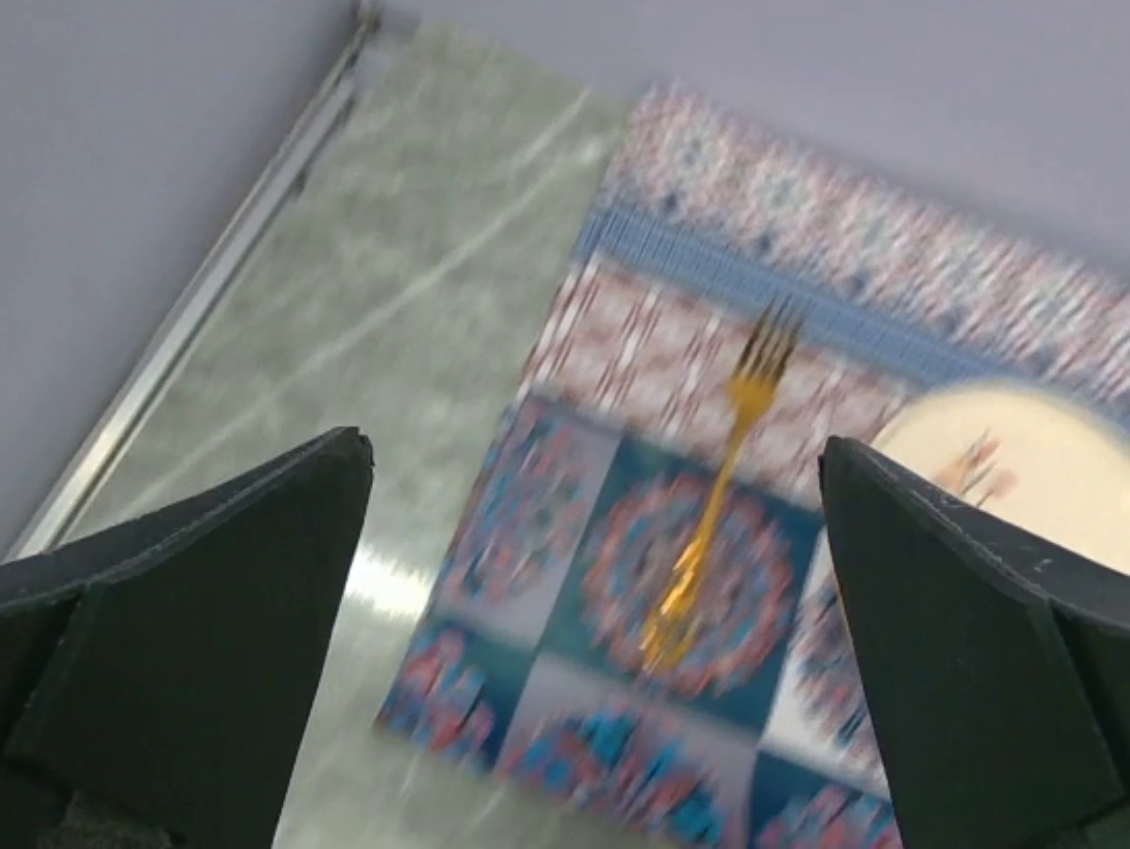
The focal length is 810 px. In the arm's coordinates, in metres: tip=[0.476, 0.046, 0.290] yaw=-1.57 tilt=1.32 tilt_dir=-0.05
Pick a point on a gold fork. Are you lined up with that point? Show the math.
Gold fork: at (667, 632)
Where the gripper would land if it went straight down: (508, 626)
Gap right in the picture ≈ 0.078 m
Gap up in the picture ≈ -0.001 m
Picture right, in the arm's axes = (cos(yaw), sin(yaw)) = (cos(-1.57), sin(-1.57)) = (0.001, -1.000)
Picture up, in the arm's axes = (-sin(yaw), cos(yaw)) = (1.000, 0.001)
Move = gap right * picture right + gap up * picture up = 0.078 * (0.001, -1.000) + (-0.001) * (1.000, 0.001) = (-0.001, -0.078) m
New position = tip + move = (0.476, 0.046) + (-0.001, -0.078) = (0.475, -0.032) m
Distance to move = sqrt((-0.001)^2 + (-0.078)^2) = 0.078 m
Lined up (within 0.02 m)? 0.078 >= 0.02, so no
